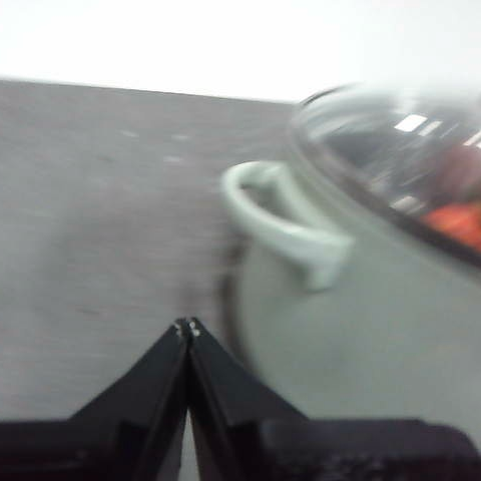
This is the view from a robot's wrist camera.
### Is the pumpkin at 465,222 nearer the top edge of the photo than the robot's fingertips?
yes

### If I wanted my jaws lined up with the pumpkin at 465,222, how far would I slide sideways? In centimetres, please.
15.4 cm right

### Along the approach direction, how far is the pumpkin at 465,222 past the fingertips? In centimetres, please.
12.6 cm

